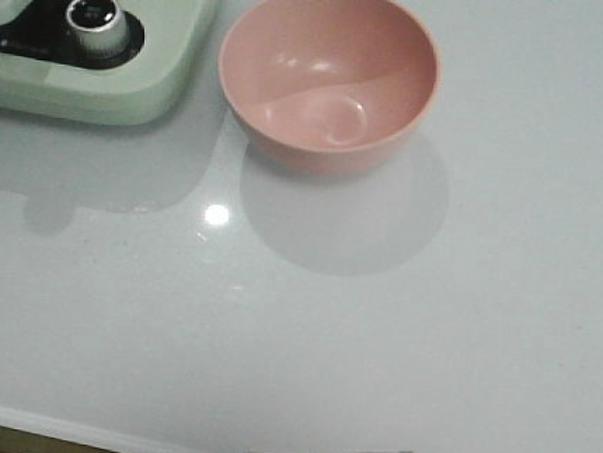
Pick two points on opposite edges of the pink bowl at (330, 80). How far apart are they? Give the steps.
True size ≈ 12.7 cm
Edge pixels: (223, 86), (435, 86)
Size in the image = 435 - 223 = 212 px
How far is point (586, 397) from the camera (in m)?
0.395
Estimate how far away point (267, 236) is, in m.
0.435
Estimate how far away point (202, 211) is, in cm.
44.1
